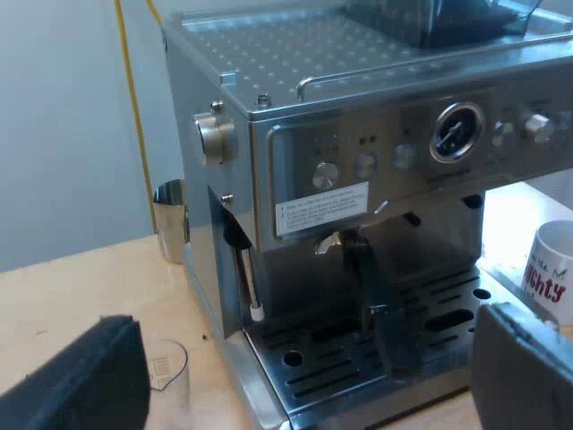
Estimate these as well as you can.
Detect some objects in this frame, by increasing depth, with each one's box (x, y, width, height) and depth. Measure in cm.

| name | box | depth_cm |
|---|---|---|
| stainless steel espresso machine | [164, 0, 409, 429] | 35.2 |
| black portafilter | [340, 230, 82, 147] | 35.6 |
| clear glass cup | [143, 337, 49, 93] | 45.5 |
| white mug | [522, 220, 51, 106] | 59.5 |
| yellow cable | [115, 0, 42, 233] | 103.2 |

